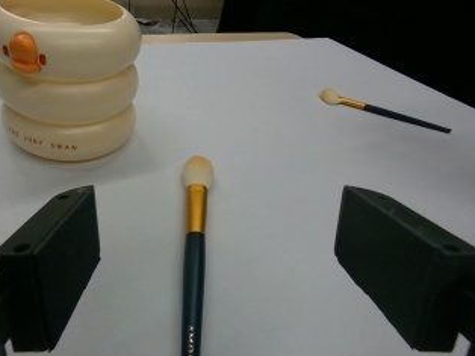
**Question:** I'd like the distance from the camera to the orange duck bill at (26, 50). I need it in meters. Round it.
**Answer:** Estimated at 0.19 m.

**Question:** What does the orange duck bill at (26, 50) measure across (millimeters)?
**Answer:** Maybe 17 mm.

